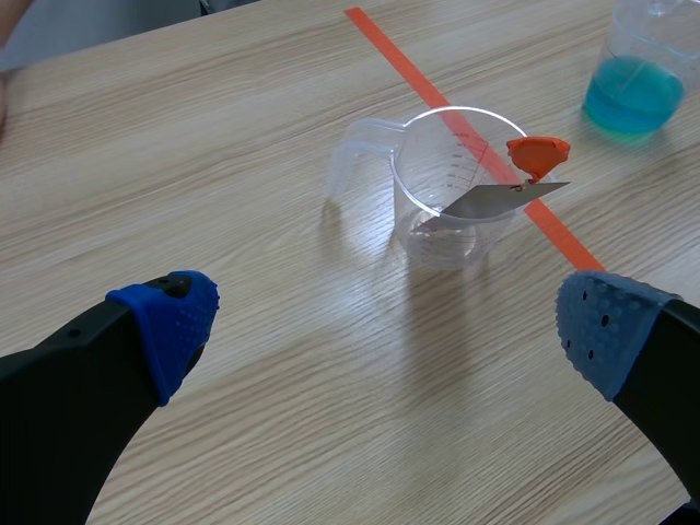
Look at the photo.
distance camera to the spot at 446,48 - 45.2 cm
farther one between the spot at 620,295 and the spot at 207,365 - The spot at 207,365
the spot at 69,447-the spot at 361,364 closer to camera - The spot at 69,447
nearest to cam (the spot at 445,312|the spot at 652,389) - The spot at 652,389
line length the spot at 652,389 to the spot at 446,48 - 45.3 cm
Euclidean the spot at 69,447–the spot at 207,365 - 22.6 cm
